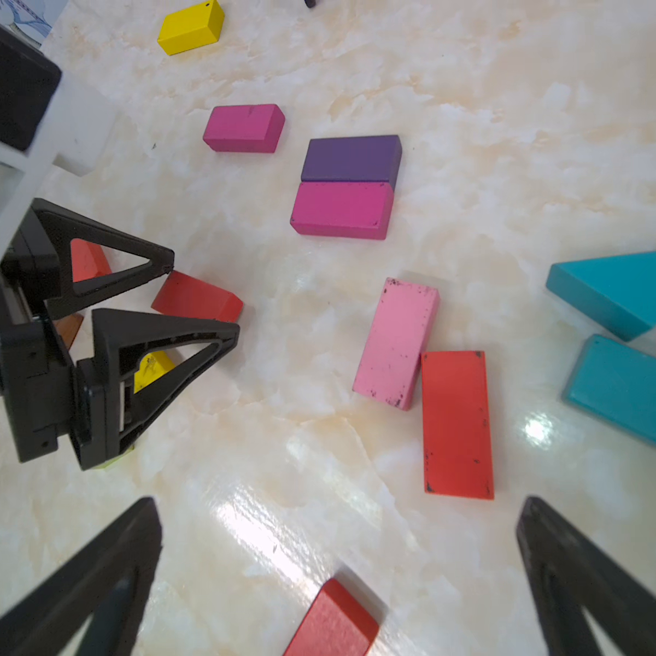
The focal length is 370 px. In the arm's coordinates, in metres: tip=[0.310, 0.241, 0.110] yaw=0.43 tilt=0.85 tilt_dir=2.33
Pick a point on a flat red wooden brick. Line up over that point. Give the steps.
Flat red wooden brick: at (456, 423)
Going straight down, the gripper lands at: (409, 489)
Offset right in the picture ≈ 0.027 m
Offset up in the picture ≈ 0.028 m
Picture right, in the arm's axes = (cos(yaw), sin(yaw)) = (cos(0.43), sin(0.43)) = (0.909, 0.417)
Picture up, in the arm's axes = (-sin(yaw), cos(yaw)) = (-0.417, 0.909)
Move = offset right × picture right + offset up × picture up = 0.027 × (0.909, 0.417) + 0.028 × (-0.417, 0.909) = (0.013, 0.037) m
Target = tip + move = (0.310, 0.241) + (0.013, 0.037) = (0.323, 0.278) m
Length of the move = √(0.013² + 0.037²) = 0.039 m
Lined up before moving (within 0.02 m)? 0.039 ≥ 0.02, so no
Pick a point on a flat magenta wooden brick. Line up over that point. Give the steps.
Flat magenta wooden brick: at (341, 208)
Going straight down, the gripper lands at: (409, 489)
Offset right in the picture ≈ -0.028 m
Offset up in the picture ≈ 0.145 m
Picture right, in the arm's axes = (cos(yaw), sin(yaw)) = (cos(0.43), sin(0.43)) = (0.909, 0.417)
Picture up, in the arm's axes = (-sin(yaw), cos(yaw)) = (-0.417, 0.909)
Move = offset right × picture right + offset up × picture up = -0.028 × (0.909, 0.417) + 0.145 × (-0.417, 0.909) = (-0.086, 0.120) m
Target = tip + move = (0.310, 0.241) + (-0.086, 0.120) = (0.224, 0.361) m
Length of the move = √((-0.086)² + 0.120²) = 0.148 m
Lined up before moving (within 0.02 m)? 0.148 ≥ 0.02, so no
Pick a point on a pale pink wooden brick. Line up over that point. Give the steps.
Pale pink wooden brick: at (396, 342)
Going straight down, the gripper lands at: (409, 489)
Offset right in the picture ≈ 0.001 m
Offset up in the picture ≈ 0.067 m
Picture right, in the arm's axes = (cos(yaw), sin(yaw)) = (cos(0.43), sin(0.43)) = (0.909, 0.417)
Picture up, in the arm's axes = (-sin(yaw), cos(yaw)) = (-0.417, 0.909)
Move = offset right × picture right + offset up × picture up = 0.001 × (0.909, 0.417) + 0.067 × (-0.417, 0.909) = (-0.027, 0.061) m
Target = tip + move = (0.310, 0.241) + (-0.027, 0.061) = (0.283, 0.302) m
Length of the move = √((-0.027)² + 0.061²) = 0.067 m
Lined up before moving (within 0.02 m)? 0.067 ≥ 0.02, so no
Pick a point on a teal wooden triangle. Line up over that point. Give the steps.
Teal wooden triangle: at (631, 290)
Going straight down, the gripper lands at: (409, 489)
Offset right in the picture ≈ 0.098 m
Offset up in the picture ≈ 0.074 m
Picture right, in the arm's axes = (cos(yaw), sin(yaw)) = (cos(0.43), sin(0.43)) = (0.909, 0.417)
Picture up, in the arm's axes = (-sin(yaw), cos(yaw)) = (-0.417, 0.909)
Move = offset right × picture right + offset up × picture up = 0.098 × (0.909, 0.417) + 0.074 × (-0.417, 0.909) = (0.058, 0.108) m
Target = tip + move = (0.310, 0.241) + (0.058, 0.108) = (0.368, 0.349) m
Length of the move = √(0.058² + 0.108²) = 0.123 m
Lined up before moving (within 0.02 m)? 0.123 ≥ 0.02, so no
